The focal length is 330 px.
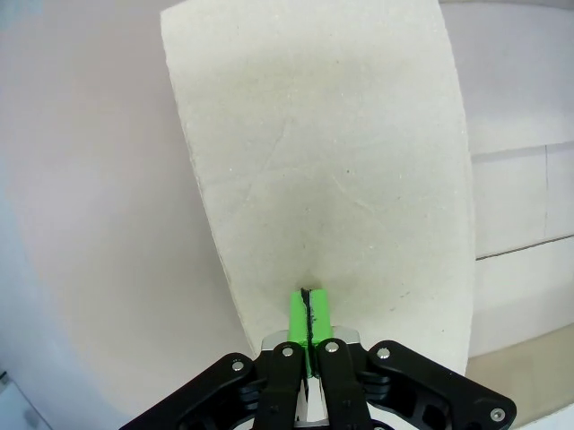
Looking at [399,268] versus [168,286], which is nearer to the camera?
[399,268]

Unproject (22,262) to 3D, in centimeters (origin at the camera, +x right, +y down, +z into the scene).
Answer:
(-36.2, 6.2, 34.2)

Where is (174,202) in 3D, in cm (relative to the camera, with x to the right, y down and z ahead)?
(-9.6, -1.4, 27.4)

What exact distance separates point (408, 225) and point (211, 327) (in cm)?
24.2

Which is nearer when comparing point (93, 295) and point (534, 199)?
point (534, 199)

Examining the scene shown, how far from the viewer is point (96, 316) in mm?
342

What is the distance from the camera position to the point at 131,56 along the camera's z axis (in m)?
0.24

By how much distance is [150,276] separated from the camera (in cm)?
30.5

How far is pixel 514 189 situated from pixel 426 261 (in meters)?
0.16

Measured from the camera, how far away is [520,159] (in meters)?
0.22

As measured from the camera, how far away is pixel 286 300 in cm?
16.2

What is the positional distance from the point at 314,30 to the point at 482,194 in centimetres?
19.6

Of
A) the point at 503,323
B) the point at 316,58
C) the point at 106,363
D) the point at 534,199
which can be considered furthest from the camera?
the point at 106,363

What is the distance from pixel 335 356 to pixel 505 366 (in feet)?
0.94

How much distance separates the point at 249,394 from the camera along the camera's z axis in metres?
0.10

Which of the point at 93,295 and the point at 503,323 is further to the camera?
the point at 93,295

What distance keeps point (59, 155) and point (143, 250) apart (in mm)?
138

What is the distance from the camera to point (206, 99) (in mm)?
137

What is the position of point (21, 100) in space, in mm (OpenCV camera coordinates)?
(-302, -135, 265)

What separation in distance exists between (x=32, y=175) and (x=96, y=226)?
0.11m

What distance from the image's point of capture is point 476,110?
0.689ft

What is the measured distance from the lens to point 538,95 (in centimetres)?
19.5

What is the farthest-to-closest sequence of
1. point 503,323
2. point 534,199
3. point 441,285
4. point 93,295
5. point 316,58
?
1. point 93,295
2. point 503,323
3. point 534,199
4. point 441,285
5. point 316,58
